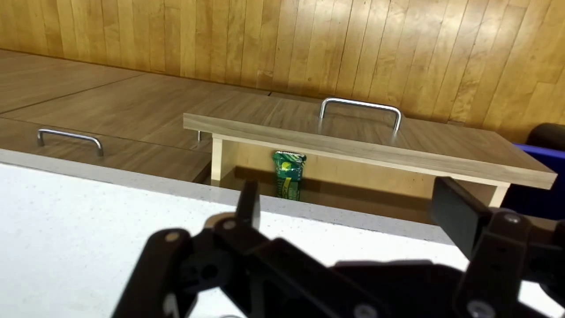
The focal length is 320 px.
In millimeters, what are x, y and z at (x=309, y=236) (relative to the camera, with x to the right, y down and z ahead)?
(28, 88, 369)

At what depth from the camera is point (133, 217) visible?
0.391m

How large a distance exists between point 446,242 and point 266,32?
3.128 feet

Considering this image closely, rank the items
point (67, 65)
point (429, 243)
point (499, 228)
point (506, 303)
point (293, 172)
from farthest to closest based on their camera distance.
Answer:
point (67, 65) > point (293, 172) > point (429, 243) > point (499, 228) > point (506, 303)

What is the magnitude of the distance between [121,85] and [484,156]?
0.909m

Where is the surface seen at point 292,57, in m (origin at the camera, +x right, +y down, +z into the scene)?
(0.027, -0.354, 1.131)

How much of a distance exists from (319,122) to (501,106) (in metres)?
0.960

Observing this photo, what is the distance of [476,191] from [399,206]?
110mm

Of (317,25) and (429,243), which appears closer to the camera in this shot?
(429,243)

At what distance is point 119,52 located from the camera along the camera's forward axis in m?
1.206

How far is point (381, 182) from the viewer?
493mm

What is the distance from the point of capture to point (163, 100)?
0.835 metres

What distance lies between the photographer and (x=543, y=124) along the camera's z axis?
109.4 cm

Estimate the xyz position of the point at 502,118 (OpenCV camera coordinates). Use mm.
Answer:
(742, -139, 1103)

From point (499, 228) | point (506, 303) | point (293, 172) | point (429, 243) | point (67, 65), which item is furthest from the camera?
point (67, 65)

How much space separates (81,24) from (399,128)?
4.078ft

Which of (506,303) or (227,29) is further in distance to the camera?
(227,29)

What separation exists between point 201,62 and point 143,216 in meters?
0.906

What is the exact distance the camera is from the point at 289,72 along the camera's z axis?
115.1 centimetres

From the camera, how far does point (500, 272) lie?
85 mm

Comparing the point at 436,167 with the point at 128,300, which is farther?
the point at 436,167

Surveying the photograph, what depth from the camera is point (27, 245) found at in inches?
16.86

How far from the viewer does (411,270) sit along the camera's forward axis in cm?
9.6
